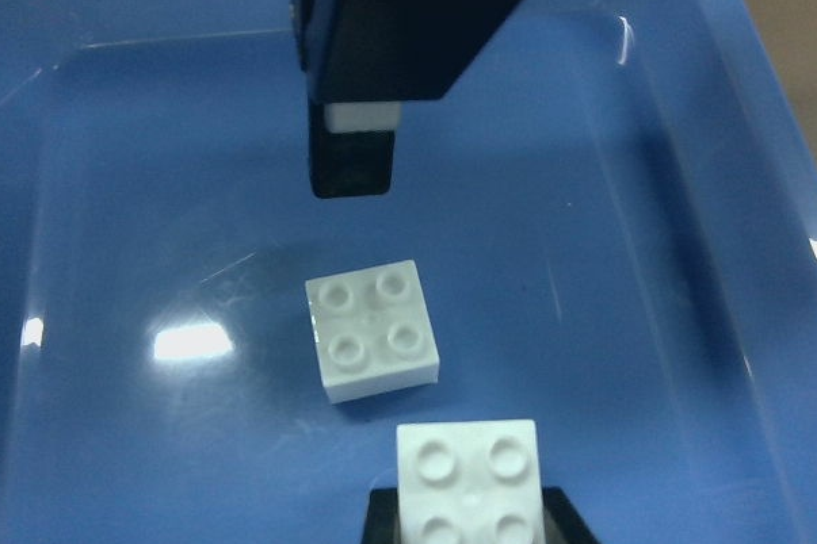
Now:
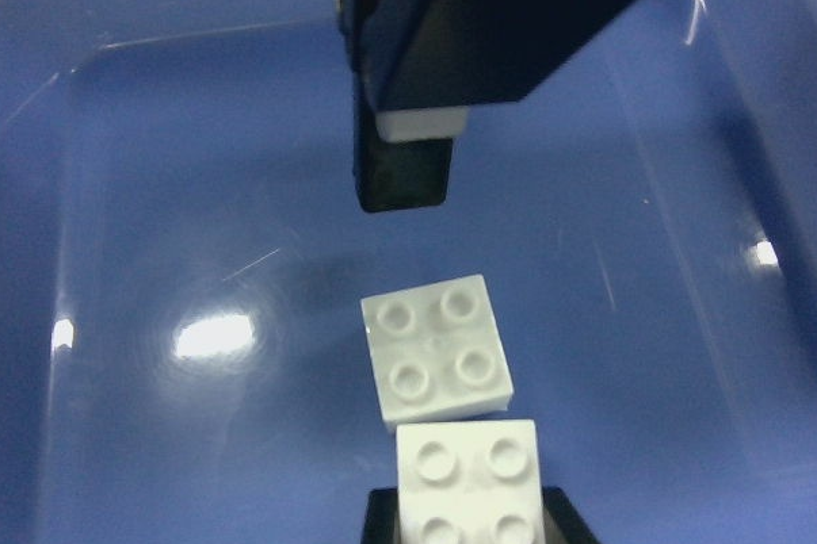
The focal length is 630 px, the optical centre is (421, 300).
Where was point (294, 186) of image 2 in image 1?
[255, 180]
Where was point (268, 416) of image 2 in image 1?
[221, 383]
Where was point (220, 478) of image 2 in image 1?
[174, 437]
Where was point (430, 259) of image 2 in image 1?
[374, 249]
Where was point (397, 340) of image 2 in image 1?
[337, 316]
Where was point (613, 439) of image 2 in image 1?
[527, 411]
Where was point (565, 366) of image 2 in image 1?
[489, 347]
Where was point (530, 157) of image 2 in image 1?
[469, 163]
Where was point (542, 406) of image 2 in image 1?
[467, 381]
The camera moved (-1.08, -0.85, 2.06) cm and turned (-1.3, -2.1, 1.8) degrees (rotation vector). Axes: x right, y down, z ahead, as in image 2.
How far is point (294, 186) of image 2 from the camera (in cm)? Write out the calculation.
In image 1: (255, 180)
Lens distortion: small
Without the rotation = (255, 180) rotated by (1.3, 2.1, -1.8) degrees = (275, 171)
Disparity in x = 275 - 294 = -19 px
Pixels from centre = 275 - 421 = -146 px
Depth = (focal length · move right - pixels from centre · move ahead) / disparity = (630 · (-1.08) - (-146) · 2.06) / (-19) = (-680.4 - (-300.76)) / (-19) = -379.64 / (-19) = 20.0 cm
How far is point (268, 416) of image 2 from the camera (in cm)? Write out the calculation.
In image 1: (221, 383)
Lens distortion: small
Without the rotation = (221, 383) rotated by (1.3, 2.1, -1.8) degrees = (249, 373)
Disparity in y = 373 - 416 = -43 px
Pixels from centre = 373 - 300 = 73 px
Depth = (focal length · move down - pixels from centre · move ahead) / disparity = (630 · (-0.85) - 73 · 2.06) / (-43) = (-535.5 - 150.38) / (-43) = -685.88 / (-43) = 16.0 cm
